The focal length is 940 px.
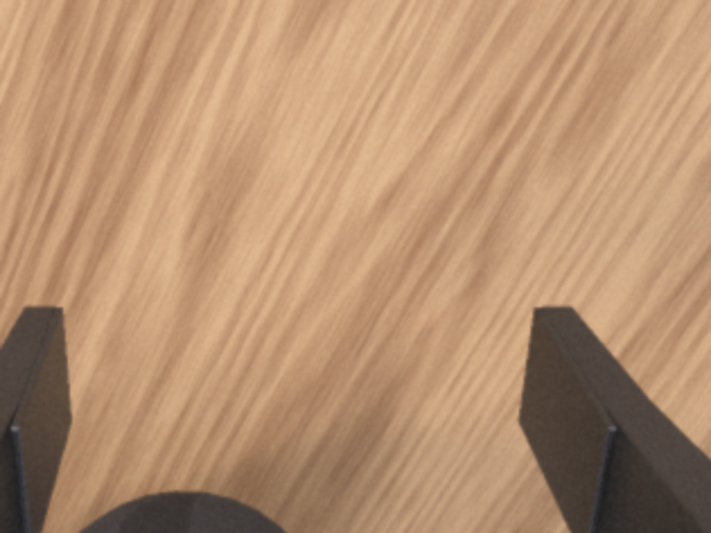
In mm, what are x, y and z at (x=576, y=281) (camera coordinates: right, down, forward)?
(47, 3, 209)

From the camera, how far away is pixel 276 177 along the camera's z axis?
0.630 feet

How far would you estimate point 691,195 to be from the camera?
0.669 ft

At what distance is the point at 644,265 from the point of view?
210 millimetres

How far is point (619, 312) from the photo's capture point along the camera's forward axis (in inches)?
8.42

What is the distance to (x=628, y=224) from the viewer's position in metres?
0.20

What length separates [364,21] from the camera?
18.1 cm

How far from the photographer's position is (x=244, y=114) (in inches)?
7.31

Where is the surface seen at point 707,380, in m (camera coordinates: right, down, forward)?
(0.078, 0.025, 0.223)

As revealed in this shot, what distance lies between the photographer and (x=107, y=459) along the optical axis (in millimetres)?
215

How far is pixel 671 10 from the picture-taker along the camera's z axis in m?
0.19
